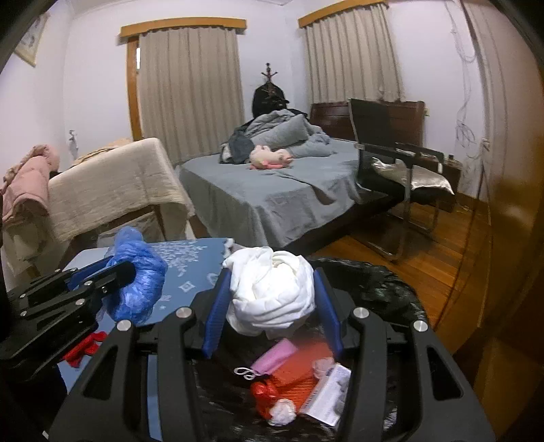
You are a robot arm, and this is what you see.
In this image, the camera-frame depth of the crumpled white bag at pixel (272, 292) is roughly 109 mm.
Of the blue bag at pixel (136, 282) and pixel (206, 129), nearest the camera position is the blue bag at pixel (136, 282).
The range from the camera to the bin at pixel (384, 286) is 283 mm.
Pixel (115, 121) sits 1803 mm from the camera.
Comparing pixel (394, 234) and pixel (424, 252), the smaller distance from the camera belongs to pixel (424, 252).
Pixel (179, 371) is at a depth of 47 mm.
